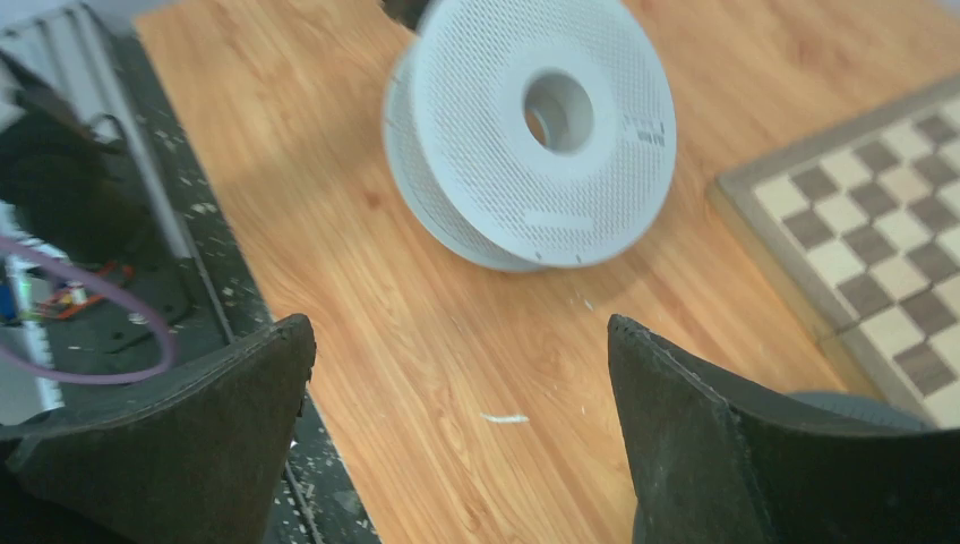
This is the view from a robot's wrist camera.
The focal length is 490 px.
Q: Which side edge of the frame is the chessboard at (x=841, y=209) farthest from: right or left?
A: left
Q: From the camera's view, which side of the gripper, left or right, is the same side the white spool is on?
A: right
